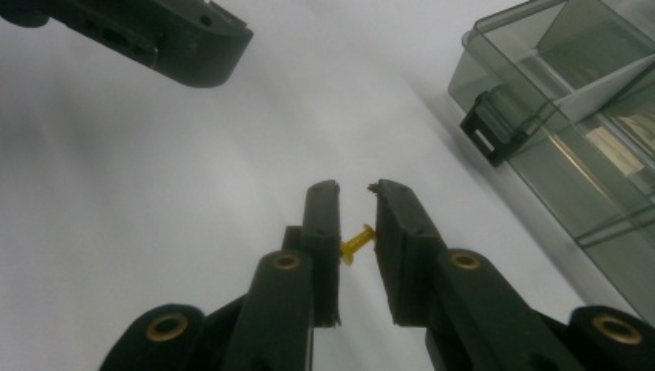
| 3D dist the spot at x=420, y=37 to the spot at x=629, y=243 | 6 in |
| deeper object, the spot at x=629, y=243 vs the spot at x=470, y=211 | the spot at x=470, y=211 |
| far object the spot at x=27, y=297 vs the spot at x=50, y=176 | the spot at x=50, y=176 |
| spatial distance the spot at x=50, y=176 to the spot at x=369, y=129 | 6 in |
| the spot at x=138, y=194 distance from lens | 6 in |
